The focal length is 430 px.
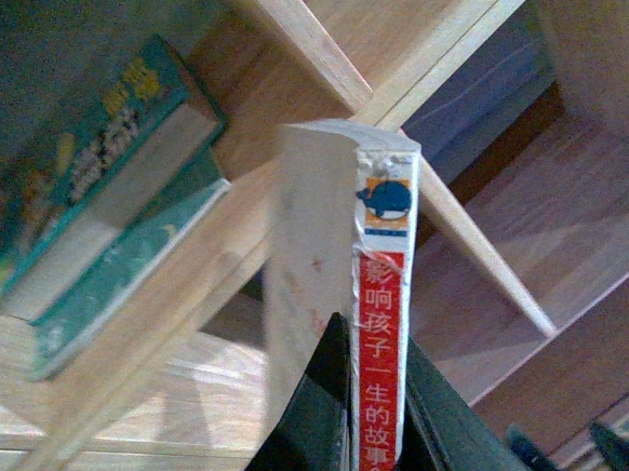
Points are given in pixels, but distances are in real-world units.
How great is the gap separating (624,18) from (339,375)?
65.0 cm

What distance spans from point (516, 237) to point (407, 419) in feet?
2.739

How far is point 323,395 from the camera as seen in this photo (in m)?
0.072

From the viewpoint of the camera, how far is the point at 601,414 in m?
0.800

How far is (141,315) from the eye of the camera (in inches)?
12.45

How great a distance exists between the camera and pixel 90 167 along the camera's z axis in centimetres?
36.2

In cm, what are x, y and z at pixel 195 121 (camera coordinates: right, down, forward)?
(-9.2, -8.7, 33.3)

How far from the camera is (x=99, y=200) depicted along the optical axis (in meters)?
0.341

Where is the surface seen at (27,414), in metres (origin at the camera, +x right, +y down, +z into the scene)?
(-0.213, 0.133, 0.321)

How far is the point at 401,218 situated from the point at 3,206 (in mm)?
542

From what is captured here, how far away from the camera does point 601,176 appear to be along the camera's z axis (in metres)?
0.765

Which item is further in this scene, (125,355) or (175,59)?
(175,59)

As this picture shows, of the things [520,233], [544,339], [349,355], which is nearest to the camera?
[349,355]

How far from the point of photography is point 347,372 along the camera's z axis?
0.256 feet

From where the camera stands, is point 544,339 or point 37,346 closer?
point 37,346

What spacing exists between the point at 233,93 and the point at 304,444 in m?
0.351

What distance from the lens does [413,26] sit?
26.6 cm

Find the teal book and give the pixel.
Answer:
[109, 223]
